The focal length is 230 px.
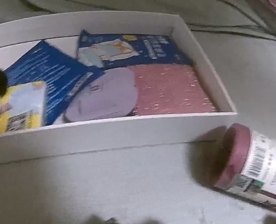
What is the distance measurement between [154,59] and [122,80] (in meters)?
0.065

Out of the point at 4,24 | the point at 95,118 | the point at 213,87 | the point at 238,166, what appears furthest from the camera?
the point at 4,24

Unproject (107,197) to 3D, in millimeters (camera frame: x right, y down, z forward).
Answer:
(-24, 62, 160)

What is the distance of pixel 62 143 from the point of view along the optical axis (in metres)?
0.167

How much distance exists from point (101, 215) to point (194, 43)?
20.7 centimetres

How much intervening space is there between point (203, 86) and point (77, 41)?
17.3 cm

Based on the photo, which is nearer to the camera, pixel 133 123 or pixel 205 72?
pixel 133 123

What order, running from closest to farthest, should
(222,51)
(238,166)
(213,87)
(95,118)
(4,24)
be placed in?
1. (238,166)
2. (95,118)
3. (213,87)
4. (4,24)
5. (222,51)

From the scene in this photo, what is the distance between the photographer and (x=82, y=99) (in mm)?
194

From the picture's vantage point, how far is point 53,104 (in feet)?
0.672

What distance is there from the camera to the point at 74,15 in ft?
0.916

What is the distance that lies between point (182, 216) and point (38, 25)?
286 millimetres

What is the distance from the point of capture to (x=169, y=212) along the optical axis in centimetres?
15.6

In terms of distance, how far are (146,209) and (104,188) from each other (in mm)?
35

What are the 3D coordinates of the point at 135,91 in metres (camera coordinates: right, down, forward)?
(-0.002, -0.017, 0.196)

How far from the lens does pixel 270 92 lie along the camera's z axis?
285 mm

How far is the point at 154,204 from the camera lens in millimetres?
160

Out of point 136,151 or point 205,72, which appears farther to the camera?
point 205,72

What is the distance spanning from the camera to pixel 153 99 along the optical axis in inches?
8.07

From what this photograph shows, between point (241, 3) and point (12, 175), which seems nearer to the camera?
point (12, 175)

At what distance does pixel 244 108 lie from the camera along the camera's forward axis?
0.249m

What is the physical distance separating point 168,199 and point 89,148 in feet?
0.244

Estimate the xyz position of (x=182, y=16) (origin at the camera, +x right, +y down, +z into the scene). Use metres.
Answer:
(0.065, -0.159, 0.349)
